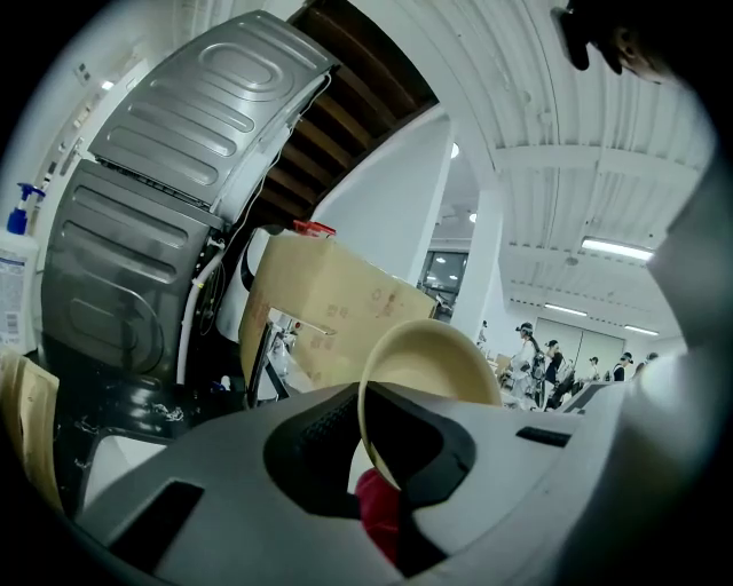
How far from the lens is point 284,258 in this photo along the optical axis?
0.43 m

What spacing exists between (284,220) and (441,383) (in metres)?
2.31

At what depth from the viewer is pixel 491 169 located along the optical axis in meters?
1.22

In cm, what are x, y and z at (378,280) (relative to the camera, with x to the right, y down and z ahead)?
(2.9, -2.8, 41.6)

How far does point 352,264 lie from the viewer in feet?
1.16

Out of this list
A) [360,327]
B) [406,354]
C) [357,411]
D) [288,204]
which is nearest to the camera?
[357,411]

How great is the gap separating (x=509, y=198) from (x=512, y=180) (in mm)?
312

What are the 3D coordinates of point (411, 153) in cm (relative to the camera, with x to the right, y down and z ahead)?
(35.9, -110.5, 113.8)

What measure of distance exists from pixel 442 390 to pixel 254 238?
134.0 cm

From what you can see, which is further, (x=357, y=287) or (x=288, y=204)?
(x=288, y=204)

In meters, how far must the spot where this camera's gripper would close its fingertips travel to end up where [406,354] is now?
0.04

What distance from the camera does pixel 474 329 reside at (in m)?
1.27

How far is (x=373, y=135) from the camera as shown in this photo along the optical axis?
1.25m

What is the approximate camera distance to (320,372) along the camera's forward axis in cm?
37.3

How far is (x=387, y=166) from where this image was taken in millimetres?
1292

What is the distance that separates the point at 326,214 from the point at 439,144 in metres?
1.27

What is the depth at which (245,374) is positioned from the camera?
0.42 metres

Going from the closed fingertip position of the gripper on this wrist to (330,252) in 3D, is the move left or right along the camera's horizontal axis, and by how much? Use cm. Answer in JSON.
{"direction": "left", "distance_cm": 7.6}

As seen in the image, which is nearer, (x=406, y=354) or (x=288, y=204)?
(x=406, y=354)

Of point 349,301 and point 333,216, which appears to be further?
point 333,216

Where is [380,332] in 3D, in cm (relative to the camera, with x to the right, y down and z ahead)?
(4.0, 11.3, 47.7)

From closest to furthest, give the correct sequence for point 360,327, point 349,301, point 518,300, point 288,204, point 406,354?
point 406,354 → point 349,301 → point 360,327 → point 288,204 → point 518,300

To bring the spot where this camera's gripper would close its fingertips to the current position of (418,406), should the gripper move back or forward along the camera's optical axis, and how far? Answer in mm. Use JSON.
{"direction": "back", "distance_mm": 40}

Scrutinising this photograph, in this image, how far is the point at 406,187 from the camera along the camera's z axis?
106.5 cm

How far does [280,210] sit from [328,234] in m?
1.63

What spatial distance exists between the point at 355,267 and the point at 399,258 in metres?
0.62

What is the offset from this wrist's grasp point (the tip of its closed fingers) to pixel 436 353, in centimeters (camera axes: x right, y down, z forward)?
(5.2, -0.1, 2.8)
